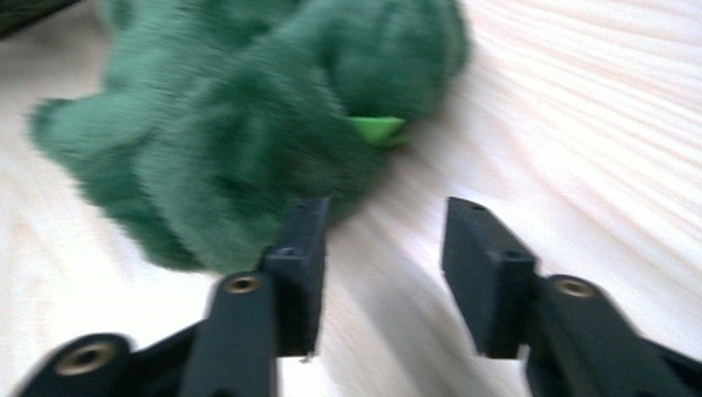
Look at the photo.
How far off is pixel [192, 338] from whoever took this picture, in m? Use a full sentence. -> Measured from the camera, pixel [192, 338] is 0.065 meters away.
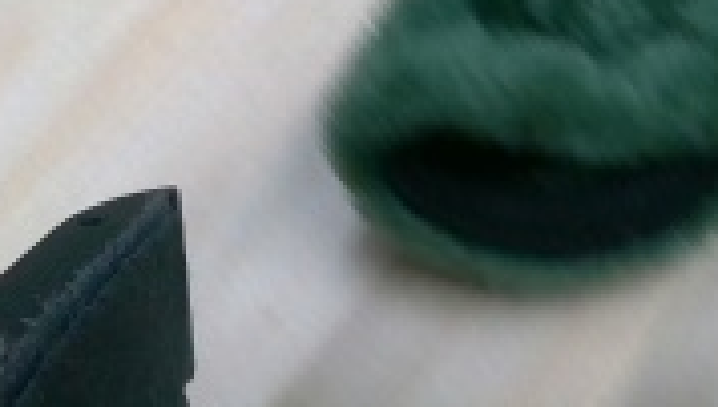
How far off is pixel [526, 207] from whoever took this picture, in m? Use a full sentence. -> Measured from the camera, pixel [526, 207] is 0.115 meters away.
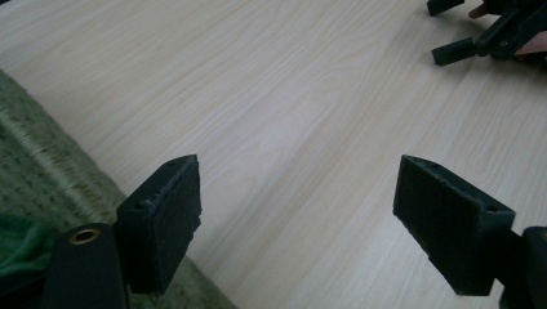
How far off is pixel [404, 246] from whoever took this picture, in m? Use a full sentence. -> Measured from the camera, pixel [404, 246] is 0.240 meters away.
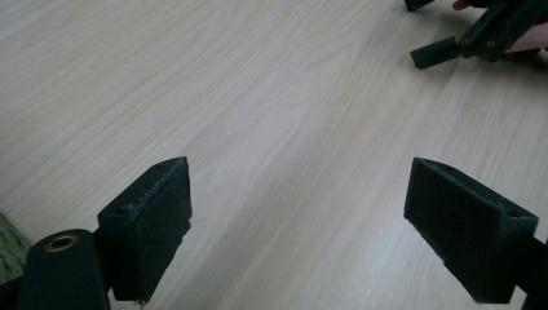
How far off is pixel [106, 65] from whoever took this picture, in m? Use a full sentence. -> Measured from the camera, pixel [106, 65] is 0.270 meters away.
